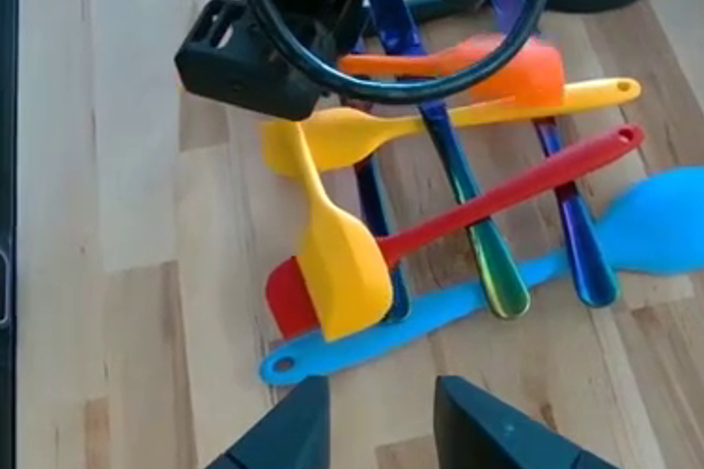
Hey, if the robot just pushed the gripper straight forward, would it end up within 4 centimetres of the yellow spatula located at (348, 133)? Return a boolean.
true
For a robot that picked up the yellow spatula located at (348, 133), which way would it carry it to reach the orange utensil located at (531, 79), left or right in the frame?
right
From the camera's view, does the yellow spatula located at (348, 133) sit to the right or to the left of the blue spoon located at (680, 221)?
left
For moving the blue spoon located at (680, 221) to the yellow spatula located at (348, 133), state the direction in the image: up or down.
up
Is 11 centimetres of forward travel enough to carry the fingertips beyond the point where they line up with the yellow spatula located at (348, 133)? Return a boolean.
false
Given the orange utensil located at (531, 79), is the blue spoon located at (680, 221) down or up from it in the picture?
down
